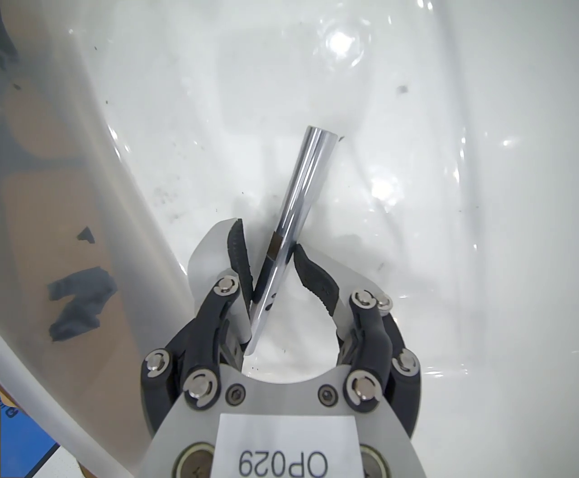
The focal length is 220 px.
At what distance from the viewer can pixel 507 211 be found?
0.09 metres

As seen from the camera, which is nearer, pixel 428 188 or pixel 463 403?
pixel 428 188

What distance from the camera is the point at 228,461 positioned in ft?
0.16

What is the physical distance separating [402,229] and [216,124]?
0.357 feet

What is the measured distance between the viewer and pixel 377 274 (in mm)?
118

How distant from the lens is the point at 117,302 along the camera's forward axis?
0.378 ft

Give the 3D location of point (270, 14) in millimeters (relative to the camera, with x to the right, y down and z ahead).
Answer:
(-4, -98, 87)

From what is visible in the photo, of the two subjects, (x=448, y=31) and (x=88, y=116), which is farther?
(x=88, y=116)

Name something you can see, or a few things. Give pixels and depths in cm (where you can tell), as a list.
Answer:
- chrome rod (298, 194): 9.8 cm
- clear plastic bin (112, 203)

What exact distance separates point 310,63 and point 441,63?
0.05 m

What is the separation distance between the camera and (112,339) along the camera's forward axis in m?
0.11

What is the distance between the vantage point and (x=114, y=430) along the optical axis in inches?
3.82

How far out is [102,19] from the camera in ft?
0.34

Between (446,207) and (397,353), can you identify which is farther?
(446,207)

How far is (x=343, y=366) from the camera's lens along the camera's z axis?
67mm

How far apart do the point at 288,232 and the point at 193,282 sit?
0.164 feet

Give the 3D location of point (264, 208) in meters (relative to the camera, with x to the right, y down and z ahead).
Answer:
(-0.008, -0.019, 0.121)

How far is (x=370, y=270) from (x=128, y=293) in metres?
0.14
